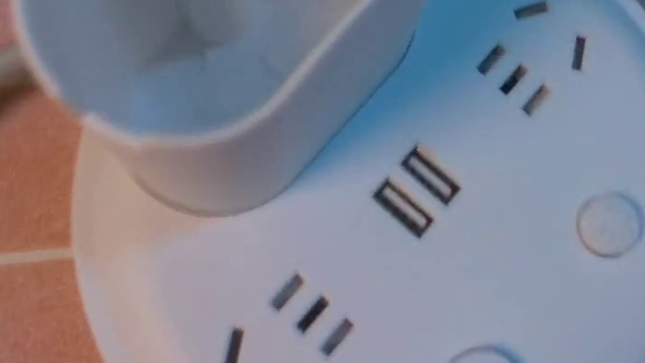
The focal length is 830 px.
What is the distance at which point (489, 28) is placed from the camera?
6.58 inches

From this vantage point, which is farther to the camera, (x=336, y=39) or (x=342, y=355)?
(x=342, y=355)

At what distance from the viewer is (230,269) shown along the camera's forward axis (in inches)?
6.11

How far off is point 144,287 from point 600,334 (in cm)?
8.6

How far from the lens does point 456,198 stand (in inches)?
6.26

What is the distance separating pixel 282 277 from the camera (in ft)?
0.509

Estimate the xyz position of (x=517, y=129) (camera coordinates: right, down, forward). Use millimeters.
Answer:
(39, -11, 162)

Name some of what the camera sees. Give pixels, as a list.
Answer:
- white oval cup (227,61)

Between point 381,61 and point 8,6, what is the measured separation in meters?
0.096

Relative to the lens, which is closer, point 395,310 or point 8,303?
point 395,310

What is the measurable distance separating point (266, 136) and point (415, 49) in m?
0.059

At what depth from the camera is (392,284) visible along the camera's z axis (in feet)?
0.509

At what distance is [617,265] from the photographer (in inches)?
6.17

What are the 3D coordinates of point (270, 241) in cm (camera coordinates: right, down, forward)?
(-1.0, 1.1, 15.6)

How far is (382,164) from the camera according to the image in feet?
0.525

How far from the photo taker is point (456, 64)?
165mm

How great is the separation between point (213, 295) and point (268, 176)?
0.028 m

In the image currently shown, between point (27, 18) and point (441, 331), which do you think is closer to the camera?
point (27, 18)
